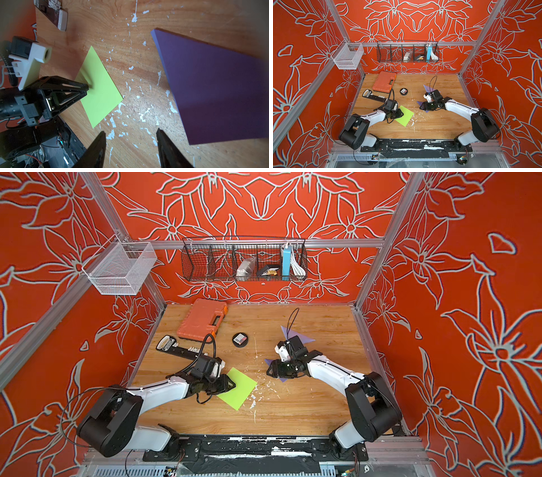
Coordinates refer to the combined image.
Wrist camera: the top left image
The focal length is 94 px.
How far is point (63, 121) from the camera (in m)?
0.379
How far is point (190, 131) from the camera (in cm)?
12.6
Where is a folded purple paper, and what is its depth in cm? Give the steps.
Location: (217, 87)
Edges: (207, 43), (217, 142)
Span in the image = sqrt((217 - 207)^2 + (142 - 43)^2) = 100 px
True span: about 10.9 cm
Depth = focal length * true span / span in the image = 94 * 10.9 / 100 = 10.2 cm
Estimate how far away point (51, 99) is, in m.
0.188
